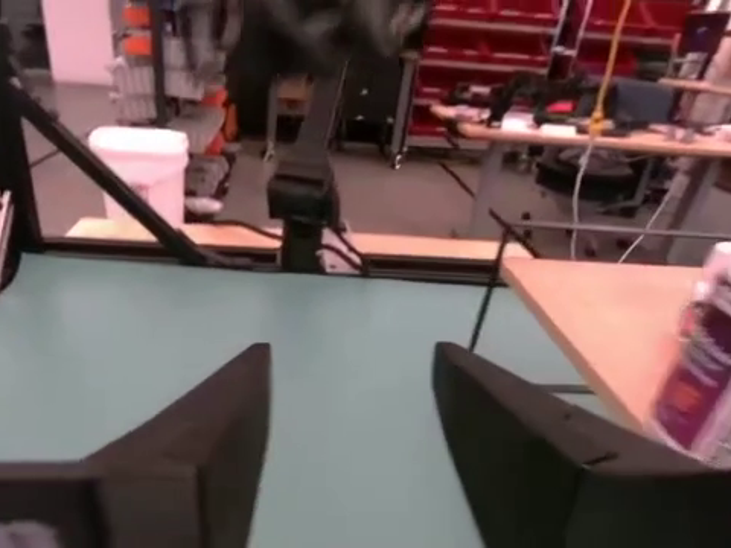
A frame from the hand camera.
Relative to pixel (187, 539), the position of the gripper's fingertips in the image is higher.
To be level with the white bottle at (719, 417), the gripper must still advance 0.08 m.
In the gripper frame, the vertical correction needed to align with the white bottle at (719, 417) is 0.07 m down.
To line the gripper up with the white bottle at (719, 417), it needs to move 0.17 m to the right.
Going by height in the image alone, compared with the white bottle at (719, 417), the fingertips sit higher.
